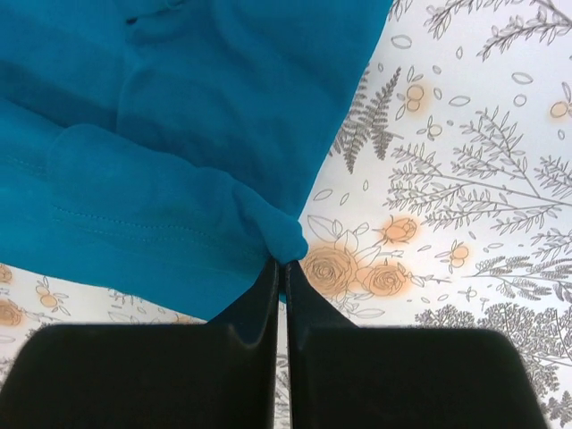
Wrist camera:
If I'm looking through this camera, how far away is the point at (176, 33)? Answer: Approximately 170 millimeters.
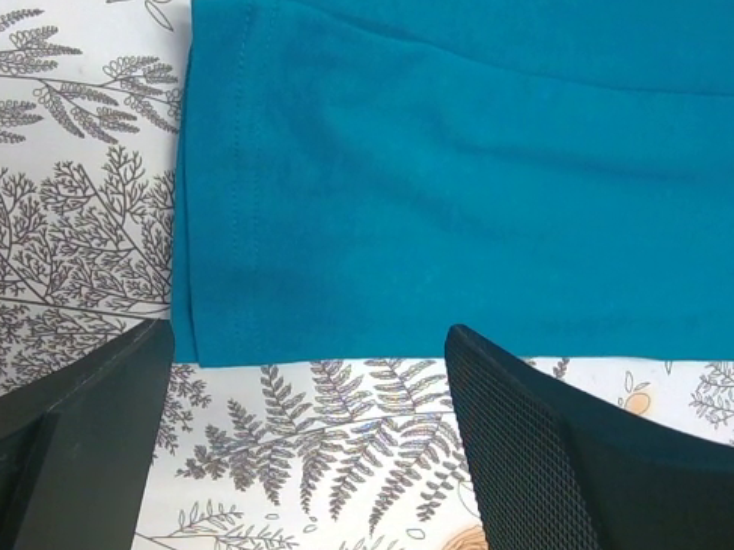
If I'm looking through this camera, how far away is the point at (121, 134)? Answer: Approximately 167 millimeters.
